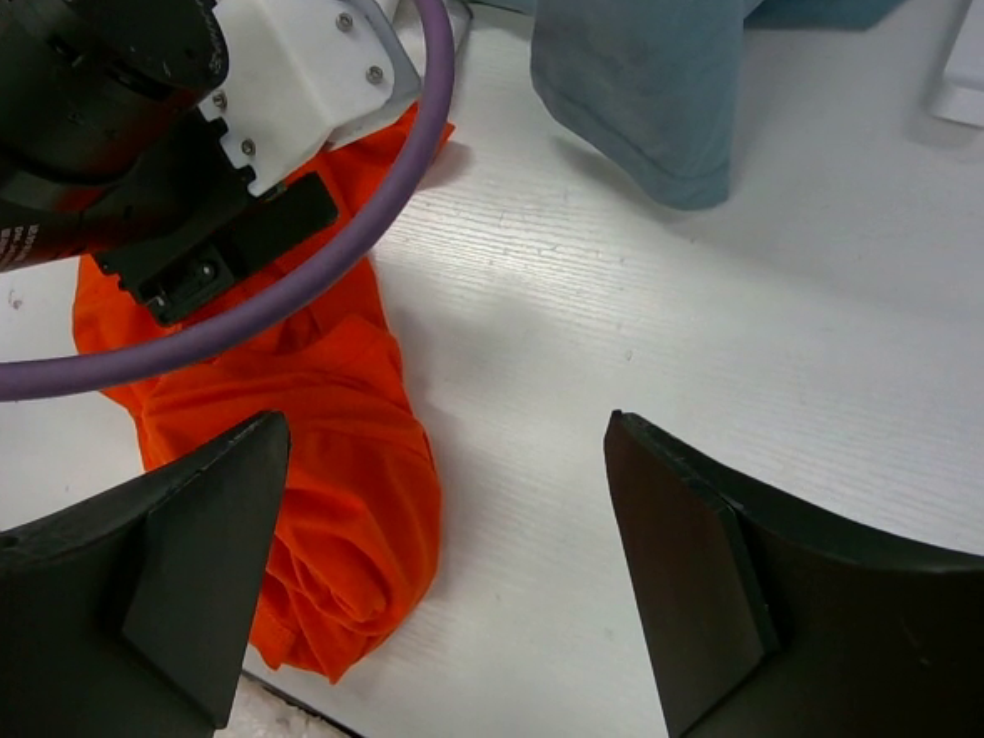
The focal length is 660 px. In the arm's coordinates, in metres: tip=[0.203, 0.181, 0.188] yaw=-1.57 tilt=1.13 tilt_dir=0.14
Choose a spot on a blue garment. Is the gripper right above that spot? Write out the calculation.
Blue garment: pixel (640, 15)
Spot straight below the gripper: (561, 471)
Error right in the picture ≈ 0.053 m
Error up in the picture ≈ 0.153 m
Picture right, in the arm's axes = (cos(yaw), sin(yaw)) = (cos(-1.57), sin(-1.57)) = (0.001, -1.000)
Picture up, in the arm's axes = (-sin(yaw), cos(yaw)) = (1.000, 0.001)
Move = error right * picture right + error up * picture up = 0.053 * (0.001, -1.000) + 0.153 * (1.000, 0.001) = (0.153, -0.053) m
Goal = tip + move = (0.203, 0.181) + (0.153, -0.053) = (0.356, 0.128) m
Distance to move = sqrt(0.153^2 + (-0.053)^2) = 0.162 m
Lined up (within 0.02 m)? 0.162 >= 0.02, so no
